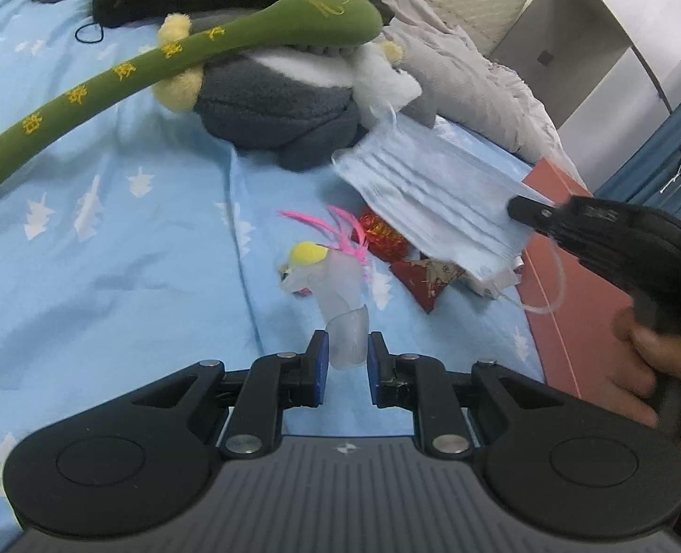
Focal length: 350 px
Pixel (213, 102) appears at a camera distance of 23.0cm.
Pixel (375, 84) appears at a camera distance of 31.0cm.
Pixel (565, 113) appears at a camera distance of 154.0cm.
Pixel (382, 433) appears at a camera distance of 19.0cm.
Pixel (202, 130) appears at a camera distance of 27.8cm.
